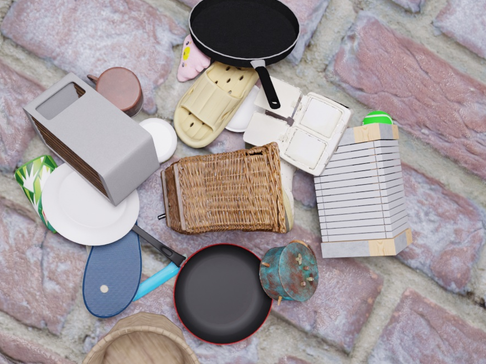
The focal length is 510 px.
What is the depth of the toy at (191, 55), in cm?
105.6
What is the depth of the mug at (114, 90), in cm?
102.6
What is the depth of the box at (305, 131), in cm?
97.0
